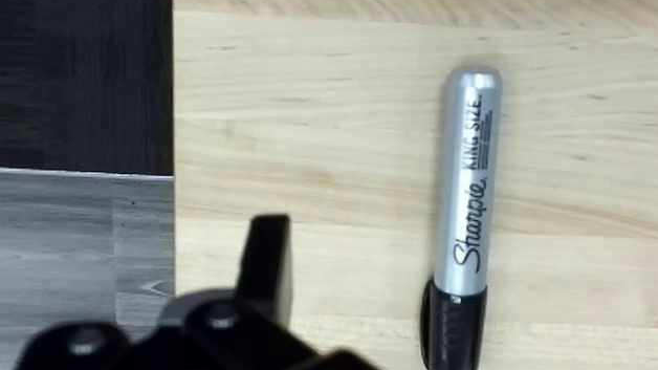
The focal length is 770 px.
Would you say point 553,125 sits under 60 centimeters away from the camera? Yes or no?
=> yes
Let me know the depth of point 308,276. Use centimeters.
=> 32.7 centimeters
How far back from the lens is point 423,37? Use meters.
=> 0.294 meters
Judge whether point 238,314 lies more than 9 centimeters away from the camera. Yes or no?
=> yes
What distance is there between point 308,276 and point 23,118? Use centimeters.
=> 97.1 centimeters
